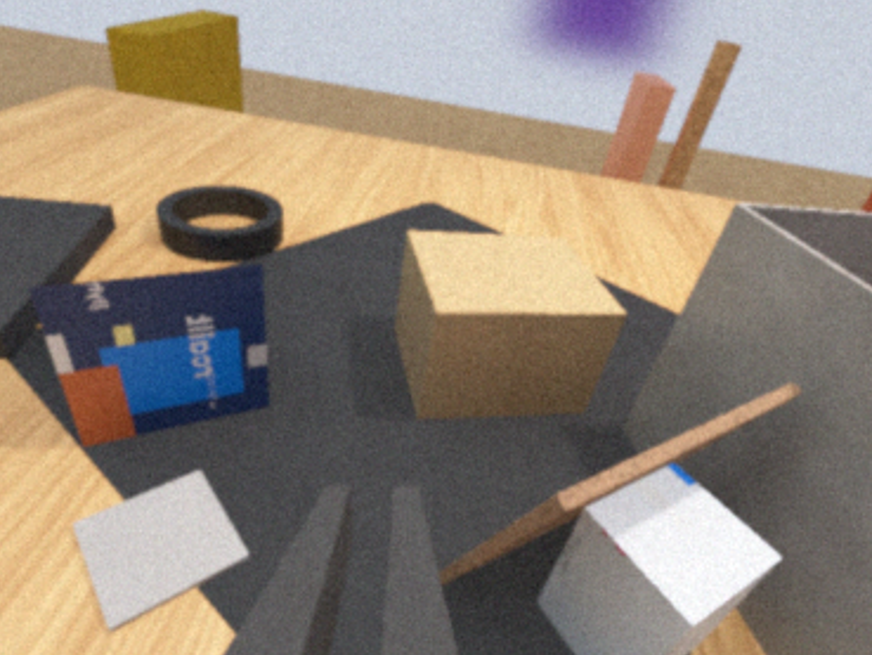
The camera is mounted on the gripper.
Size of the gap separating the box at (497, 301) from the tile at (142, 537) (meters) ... 0.116
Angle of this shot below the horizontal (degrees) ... 34
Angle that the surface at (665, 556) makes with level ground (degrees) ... 0
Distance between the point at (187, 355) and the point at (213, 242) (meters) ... 0.177
